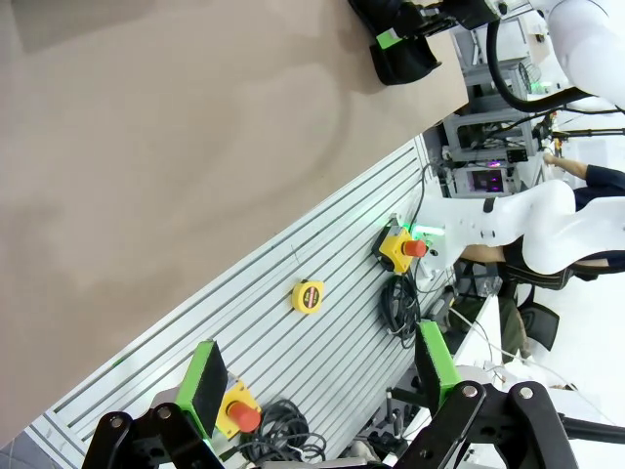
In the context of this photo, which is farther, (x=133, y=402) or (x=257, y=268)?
(x=257, y=268)

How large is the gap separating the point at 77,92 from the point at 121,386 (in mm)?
386

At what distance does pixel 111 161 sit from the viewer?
0.287m

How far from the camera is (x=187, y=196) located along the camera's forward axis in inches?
13.55

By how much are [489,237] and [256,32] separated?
659 millimetres

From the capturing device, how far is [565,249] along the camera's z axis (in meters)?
0.640

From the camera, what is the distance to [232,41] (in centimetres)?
36.2

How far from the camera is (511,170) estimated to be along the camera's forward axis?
2.496 m

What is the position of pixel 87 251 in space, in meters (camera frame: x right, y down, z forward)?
(-0.204, 0.010, 0.276)

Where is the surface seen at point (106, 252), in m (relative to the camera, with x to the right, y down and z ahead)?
(-0.190, 0.011, 0.289)

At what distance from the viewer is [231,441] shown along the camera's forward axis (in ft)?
1.713

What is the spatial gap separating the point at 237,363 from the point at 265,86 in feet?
1.408

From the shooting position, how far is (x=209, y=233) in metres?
0.365

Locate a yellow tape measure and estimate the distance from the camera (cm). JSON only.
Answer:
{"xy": [308, 296], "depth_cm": 63.5}

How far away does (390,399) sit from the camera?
0.687m

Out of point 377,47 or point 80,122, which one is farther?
point 377,47

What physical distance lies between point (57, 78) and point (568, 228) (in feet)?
2.873

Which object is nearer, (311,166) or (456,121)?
(311,166)
